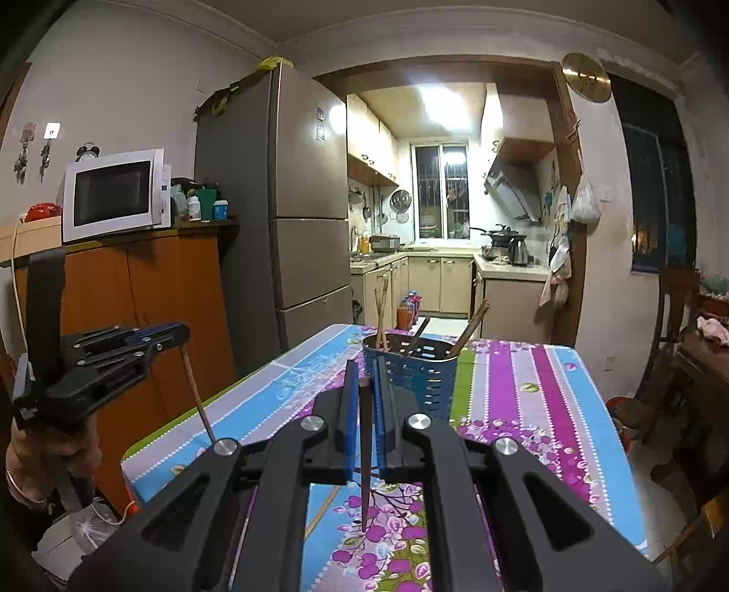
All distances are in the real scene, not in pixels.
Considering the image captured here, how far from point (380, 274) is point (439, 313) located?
132.1 cm

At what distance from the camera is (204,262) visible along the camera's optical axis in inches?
37.03

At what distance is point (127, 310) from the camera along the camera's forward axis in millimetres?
634

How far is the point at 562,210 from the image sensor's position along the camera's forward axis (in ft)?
4.068

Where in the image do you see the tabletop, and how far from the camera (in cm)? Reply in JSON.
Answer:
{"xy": [523, 386], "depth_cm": 50.0}

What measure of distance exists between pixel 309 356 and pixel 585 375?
69.9 cm

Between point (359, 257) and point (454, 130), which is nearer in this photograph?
point (359, 257)

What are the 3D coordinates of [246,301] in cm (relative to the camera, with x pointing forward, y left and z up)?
(111.7, 51.0, -0.1)

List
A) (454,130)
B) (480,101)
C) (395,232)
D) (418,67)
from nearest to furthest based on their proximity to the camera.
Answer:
(418,67), (480,101), (454,130), (395,232)

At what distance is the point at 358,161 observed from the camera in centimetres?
216.6

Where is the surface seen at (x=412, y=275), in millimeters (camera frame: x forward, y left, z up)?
(3253, -542, 303)

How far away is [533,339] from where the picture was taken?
5.318ft

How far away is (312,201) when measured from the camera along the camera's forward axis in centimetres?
114.1

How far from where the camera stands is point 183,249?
83.7 cm

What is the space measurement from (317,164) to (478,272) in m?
1.369

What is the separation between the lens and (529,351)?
65.3cm

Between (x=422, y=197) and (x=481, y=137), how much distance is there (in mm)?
1183

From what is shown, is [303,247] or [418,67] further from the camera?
[418,67]
